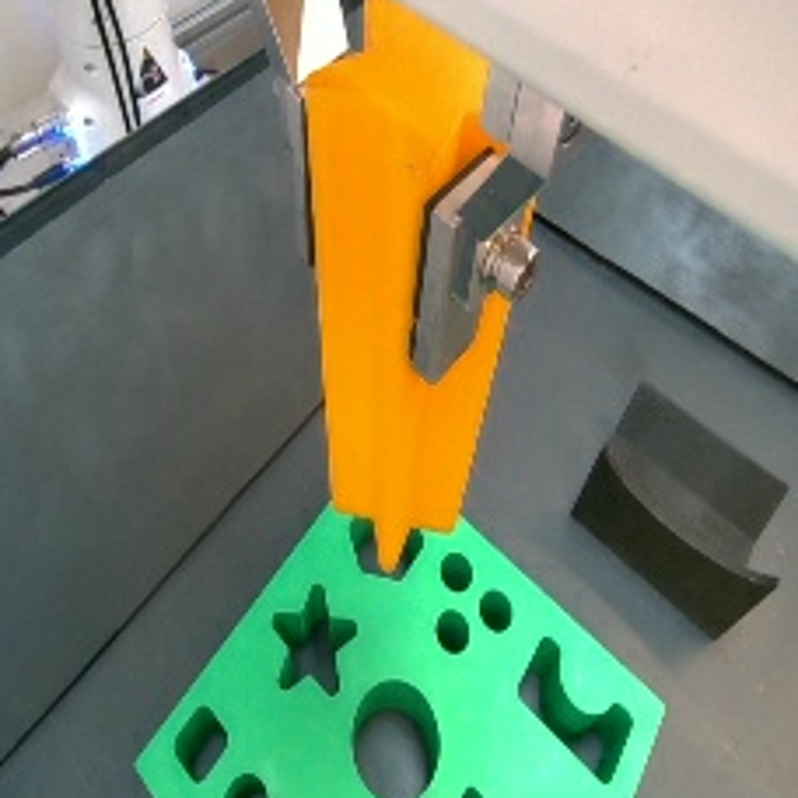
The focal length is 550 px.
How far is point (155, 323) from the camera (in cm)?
41.8
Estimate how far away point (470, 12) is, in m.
0.078
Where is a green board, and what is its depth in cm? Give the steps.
Position in the image: (575, 775)
Edges: (197, 675), (635, 675)
Apparent size = 635 - 197 = 438 px
Actual size ≈ 27.6 cm
Depth = focal length * actual size / apparent size = 550 * 27.6 / 438 = 34.7 cm
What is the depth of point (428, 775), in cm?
35.6
